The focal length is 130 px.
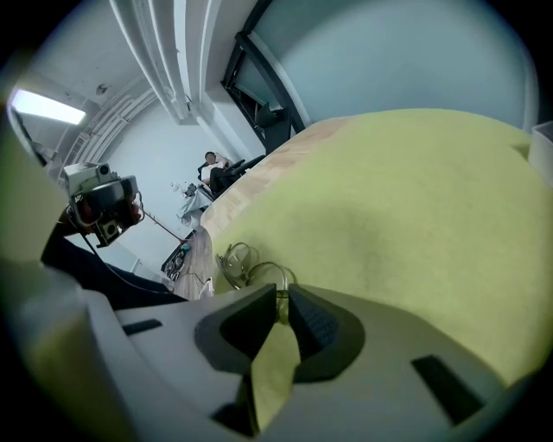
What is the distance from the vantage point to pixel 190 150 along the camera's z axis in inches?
83.83

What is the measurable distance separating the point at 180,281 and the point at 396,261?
251.9cm

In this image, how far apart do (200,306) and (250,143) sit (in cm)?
214.2

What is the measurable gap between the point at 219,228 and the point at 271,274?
22.1cm

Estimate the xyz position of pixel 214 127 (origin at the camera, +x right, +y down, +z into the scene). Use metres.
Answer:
(-1.186, -1.676, 1.960)

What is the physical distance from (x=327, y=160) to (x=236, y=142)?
7.075 ft

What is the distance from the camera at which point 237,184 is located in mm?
516

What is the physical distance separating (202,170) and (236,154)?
808 millimetres

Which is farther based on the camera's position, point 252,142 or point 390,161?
point 252,142

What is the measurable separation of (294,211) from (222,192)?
203.3 centimetres

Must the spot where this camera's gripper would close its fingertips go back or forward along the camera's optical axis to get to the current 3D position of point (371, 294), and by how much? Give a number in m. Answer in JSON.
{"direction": "back", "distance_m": 0.022}

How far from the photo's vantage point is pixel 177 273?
1.829 metres

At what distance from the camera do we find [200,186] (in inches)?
80.40

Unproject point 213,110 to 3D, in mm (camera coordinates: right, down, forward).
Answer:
(-1007, -1658, 1540)

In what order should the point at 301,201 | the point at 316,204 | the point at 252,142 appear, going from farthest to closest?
the point at 252,142
the point at 301,201
the point at 316,204

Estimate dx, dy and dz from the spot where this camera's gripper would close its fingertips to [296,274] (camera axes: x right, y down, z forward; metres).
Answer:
(0.026, 0.007, 0.028)

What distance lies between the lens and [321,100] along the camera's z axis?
0.814 meters

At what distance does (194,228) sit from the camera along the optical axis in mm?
2404

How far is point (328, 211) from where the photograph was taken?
0.555 feet

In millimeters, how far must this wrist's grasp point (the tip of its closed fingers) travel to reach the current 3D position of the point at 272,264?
54

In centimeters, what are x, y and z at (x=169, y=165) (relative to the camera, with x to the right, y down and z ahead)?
(-216.3, -105.3, 202.1)

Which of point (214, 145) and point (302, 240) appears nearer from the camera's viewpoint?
point (302, 240)

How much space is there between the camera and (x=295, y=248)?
0.158 m

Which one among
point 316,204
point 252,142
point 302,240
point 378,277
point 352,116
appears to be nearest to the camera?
point 378,277

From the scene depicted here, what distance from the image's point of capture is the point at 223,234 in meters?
0.282

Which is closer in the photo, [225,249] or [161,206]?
[225,249]

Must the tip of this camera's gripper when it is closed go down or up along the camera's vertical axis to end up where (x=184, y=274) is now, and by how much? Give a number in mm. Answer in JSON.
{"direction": "down", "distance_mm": 857}
